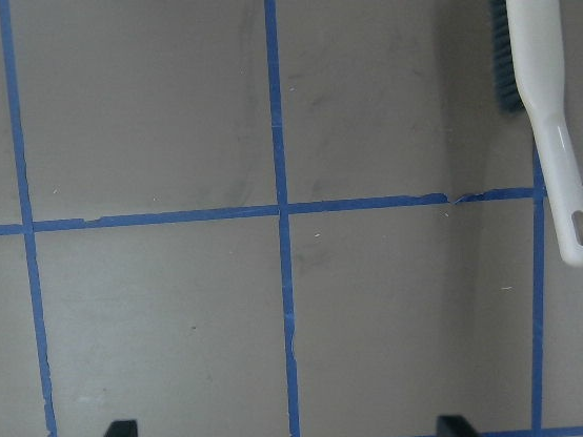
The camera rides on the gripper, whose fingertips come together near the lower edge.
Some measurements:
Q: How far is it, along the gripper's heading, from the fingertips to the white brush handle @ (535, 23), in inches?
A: 10
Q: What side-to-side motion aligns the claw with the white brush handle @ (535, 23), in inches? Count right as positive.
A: 8
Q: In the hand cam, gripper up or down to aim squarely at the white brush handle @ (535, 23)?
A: up
